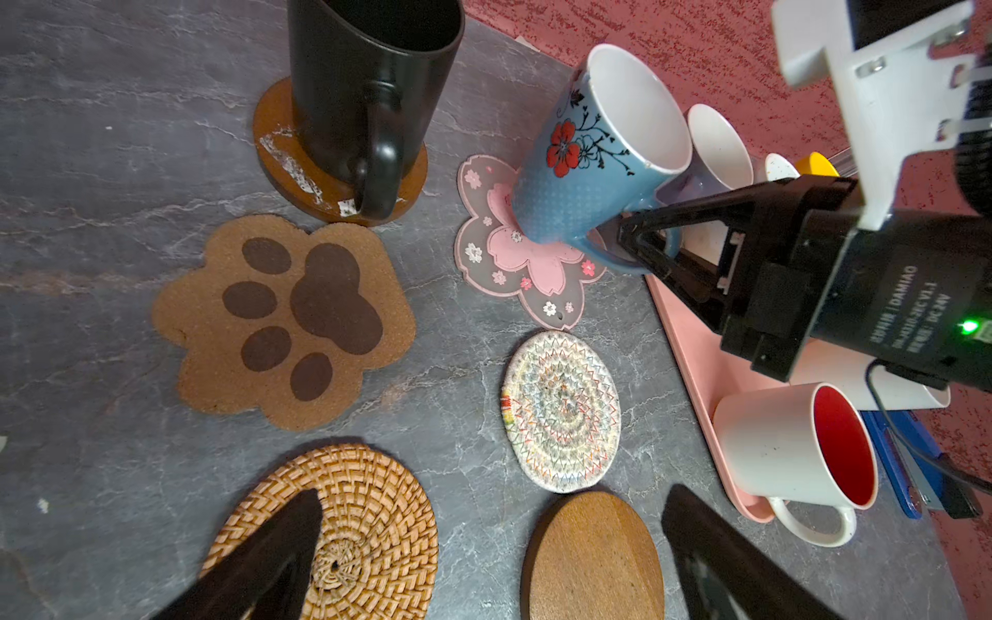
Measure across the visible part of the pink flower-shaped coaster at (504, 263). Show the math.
Actual size ≈ 13.8 cm
Edge pixels: (459, 190), (578, 320)
Size in pixels = √((578 − 459)² + (320 − 190)²) = 176 px
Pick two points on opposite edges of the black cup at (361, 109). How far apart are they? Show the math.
Actual size ≈ 7.9 cm
Edge pixels: (293, 109), (433, 109)
Size in pixels = 433 − 293 = 140 px
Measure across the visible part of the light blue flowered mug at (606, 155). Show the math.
Actual size ≈ 7.7 cm
Edge pixels: (542, 131), (669, 180)
Size in pixels = √((669 − 542)² + (180 − 131)²) = 136 px
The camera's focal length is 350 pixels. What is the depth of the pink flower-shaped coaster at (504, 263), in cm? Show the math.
Distance from the camera = focal length × actual size / size in pixels = 350 × 13.8 / 176 = 27.4 cm
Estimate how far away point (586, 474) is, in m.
0.248
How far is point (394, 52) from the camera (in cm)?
15.1
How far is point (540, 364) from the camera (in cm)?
25.9
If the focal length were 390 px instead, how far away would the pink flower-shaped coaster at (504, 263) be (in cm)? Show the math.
Distance from the camera = focal length × actual size / size in pixels = 390 × 13.8 / 176 = 30.6 cm
